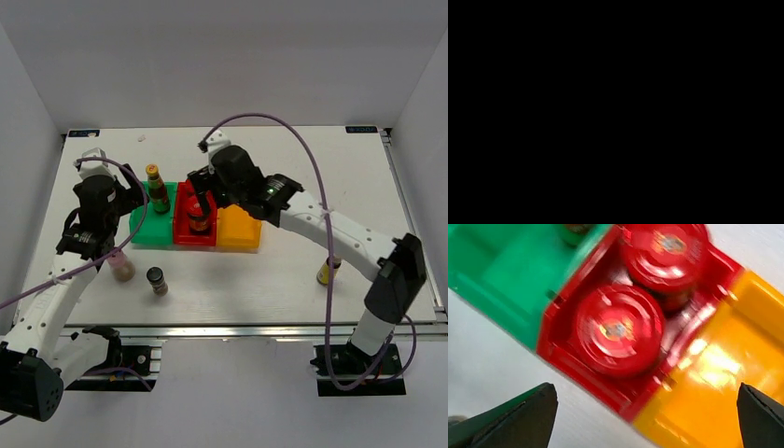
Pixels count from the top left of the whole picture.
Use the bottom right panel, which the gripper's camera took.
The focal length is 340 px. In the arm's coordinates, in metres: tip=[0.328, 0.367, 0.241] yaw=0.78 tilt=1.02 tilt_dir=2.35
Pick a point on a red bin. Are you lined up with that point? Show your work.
Red bin: pixel (610, 391)
Going straight down, the gripper lands at: (652, 395)
Offset right in the image ~ -0.040 m
Offset up in the image ~ 0.003 m
Image right, in the arm's axes = (cos(yaw), sin(yaw)) = (cos(0.78), sin(0.78)) = (0.711, 0.703)
Image up, in the arm's axes = (-sin(yaw), cos(yaw)) = (-0.703, 0.711)
Move = offset right * image right + offset up * image up = -0.040 * (0.711, 0.703) + 0.003 * (-0.703, 0.711) = (-0.031, -0.026) m
Target = tip + move = (0.328, 0.367) + (-0.031, -0.026) = (0.297, 0.341) m
Distance to move = sqrt((-0.031)**2 + (-0.026)**2) = 0.040 m
Lined up (within 0.02 m)? 0.040 >= 0.02, so no
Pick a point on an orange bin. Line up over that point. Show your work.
Orange bin: pixel (746, 359)
Going straight down, the gripper lands at: (652, 395)
Offset right in the image ~ 0.103 m
Offset up in the image ~ 0.040 m
Image right, in the arm's axes = (cos(yaw), sin(yaw)) = (cos(0.78), sin(0.78)) = (0.711, 0.703)
Image up, in the arm's axes = (-sin(yaw), cos(yaw)) = (-0.703, 0.711)
Move = offset right * image right + offset up * image up = 0.103 * (0.711, 0.703) + 0.040 * (-0.703, 0.711) = (0.045, 0.101) m
Target = tip + move = (0.328, 0.367) + (0.045, 0.101) = (0.373, 0.468) m
Distance to move = sqrt(0.045**2 + 0.101**2) = 0.111 m
Lined up to begin with (within 0.02 m)? 0.111 >= 0.02, so no
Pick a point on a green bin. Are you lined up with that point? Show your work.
Green bin: pixel (500, 263)
Going straight down, the gripper lands at: (652, 395)
Offset right in the image ~ -0.172 m
Offset up in the image ~ 0.146 m
Image right, in the arm's axes = (cos(yaw), sin(yaw)) = (cos(0.78), sin(0.78)) = (0.711, 0.703)
Image up, in the arm's axes = (-sin(yaw), cos(yaw)) = (-0.703, 0.711)
Move = offset right * image right + offset up * image up = -0.172 * (0.711, 0.703) + 0.146 * (-0.703, 0.711) = (-0.225, -0.017) m
Target = tip + move = (0.328, 0.367) + (-0.225, -0.017) = (0.103, 0.350) m
Distance to move = sqrt((-0.225)**2 + (-0.017)**2) = 0.226 m
Lined up (within 0.02 m)? 0.226 >= 0.02, so no
